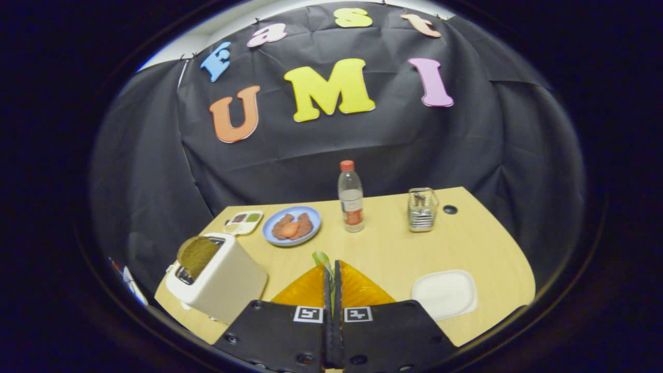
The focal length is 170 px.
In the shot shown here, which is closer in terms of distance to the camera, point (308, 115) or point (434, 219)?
point (434, 219)

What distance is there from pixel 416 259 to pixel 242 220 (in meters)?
0.618

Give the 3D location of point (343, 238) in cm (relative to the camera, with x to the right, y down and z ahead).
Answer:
(1.9, 15.6, 45.5)

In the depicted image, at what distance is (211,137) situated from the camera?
68.0cm

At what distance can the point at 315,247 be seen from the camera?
1.417 ft

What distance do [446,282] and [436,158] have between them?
0.641 m

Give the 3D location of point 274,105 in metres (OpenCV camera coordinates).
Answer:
(-0.283, -0.447, 0.632)

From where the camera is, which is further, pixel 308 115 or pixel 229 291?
pixel 308 115

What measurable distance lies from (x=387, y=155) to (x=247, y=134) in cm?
67.1

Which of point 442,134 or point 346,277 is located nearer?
point 346,277

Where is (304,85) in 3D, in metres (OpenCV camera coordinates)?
(-0.142, -0.531, 0.582)

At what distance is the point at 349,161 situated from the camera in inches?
15.89

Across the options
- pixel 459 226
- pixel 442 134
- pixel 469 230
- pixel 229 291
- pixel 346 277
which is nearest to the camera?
pixel 346 277

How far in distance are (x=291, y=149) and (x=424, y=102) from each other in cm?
65.1

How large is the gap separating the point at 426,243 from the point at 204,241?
52.8 cm

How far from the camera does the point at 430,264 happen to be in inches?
11.95

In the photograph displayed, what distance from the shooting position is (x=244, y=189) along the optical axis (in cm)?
81.7

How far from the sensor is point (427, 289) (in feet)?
0.785

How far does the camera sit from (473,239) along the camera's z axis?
0.320 m

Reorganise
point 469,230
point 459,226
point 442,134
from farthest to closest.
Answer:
point 442,134 → point 459,226 → point 469,230

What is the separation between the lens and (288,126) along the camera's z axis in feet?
2.230

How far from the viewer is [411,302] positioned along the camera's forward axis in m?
0.062

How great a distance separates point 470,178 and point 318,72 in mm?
971
